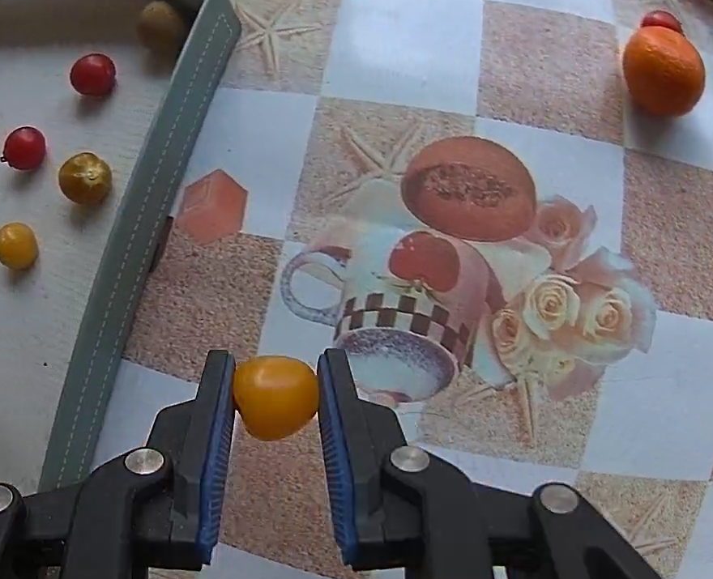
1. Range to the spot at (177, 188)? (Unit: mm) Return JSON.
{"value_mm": 198}
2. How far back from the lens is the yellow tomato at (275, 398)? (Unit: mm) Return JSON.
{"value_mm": 113}
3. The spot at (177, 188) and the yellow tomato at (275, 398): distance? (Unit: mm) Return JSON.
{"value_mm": 123}
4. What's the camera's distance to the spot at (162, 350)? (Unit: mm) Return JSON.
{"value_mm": 192}
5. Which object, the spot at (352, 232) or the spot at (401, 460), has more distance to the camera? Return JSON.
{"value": "spot at (352, 232)"}
